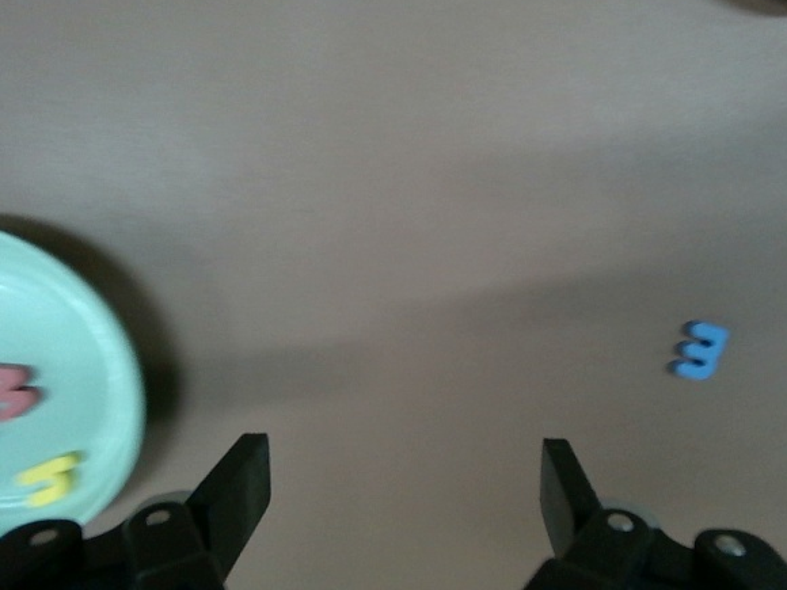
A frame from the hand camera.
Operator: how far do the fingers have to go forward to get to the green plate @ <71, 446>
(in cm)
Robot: Around 14.9 cm.
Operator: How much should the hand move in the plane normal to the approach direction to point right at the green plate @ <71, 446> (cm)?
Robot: Left by 21.4 cm and down by 5.9 cm.
